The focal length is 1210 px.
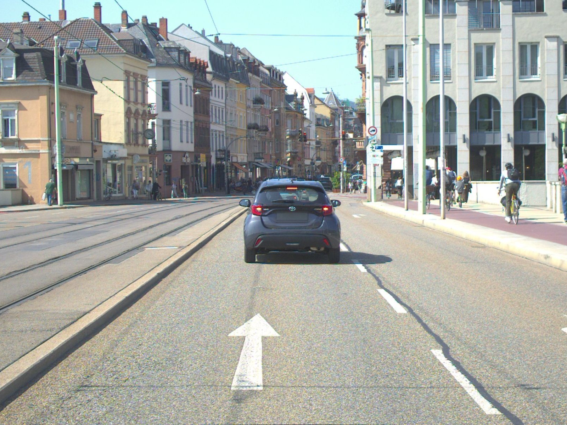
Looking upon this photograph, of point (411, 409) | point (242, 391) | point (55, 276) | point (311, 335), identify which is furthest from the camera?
point (55, 276)

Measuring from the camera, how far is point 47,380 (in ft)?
29.8

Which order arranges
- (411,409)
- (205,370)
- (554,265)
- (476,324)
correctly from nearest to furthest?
(411,409) → (205,370) → (476,324) → (554,265)

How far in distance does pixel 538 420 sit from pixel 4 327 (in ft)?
19.5

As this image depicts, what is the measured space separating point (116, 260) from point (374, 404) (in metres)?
13.8

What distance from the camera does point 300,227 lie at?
829 inches

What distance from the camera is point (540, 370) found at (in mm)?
9709

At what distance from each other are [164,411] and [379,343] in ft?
12.1

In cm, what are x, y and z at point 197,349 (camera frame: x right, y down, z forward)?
(-76, 121, 1084)

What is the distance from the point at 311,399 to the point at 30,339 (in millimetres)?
3454

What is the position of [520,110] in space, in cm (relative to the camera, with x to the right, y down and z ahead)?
(1527, -655, 7806)

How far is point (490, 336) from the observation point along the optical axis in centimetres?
1179

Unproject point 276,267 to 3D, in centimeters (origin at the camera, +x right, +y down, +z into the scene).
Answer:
(-12, 94, 2065)

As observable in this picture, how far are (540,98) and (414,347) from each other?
6959 cm

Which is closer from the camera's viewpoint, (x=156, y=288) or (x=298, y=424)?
(x=298, y=424)

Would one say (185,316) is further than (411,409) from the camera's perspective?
Yes

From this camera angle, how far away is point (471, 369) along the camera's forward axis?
9.68 metres

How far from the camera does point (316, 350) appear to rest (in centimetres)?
1080

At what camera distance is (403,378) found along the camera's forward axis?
9347 millimetres

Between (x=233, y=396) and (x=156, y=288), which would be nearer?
(x=233, y=396)

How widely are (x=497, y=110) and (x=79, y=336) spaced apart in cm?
6995

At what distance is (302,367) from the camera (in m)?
9.90

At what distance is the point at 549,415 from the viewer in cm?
796
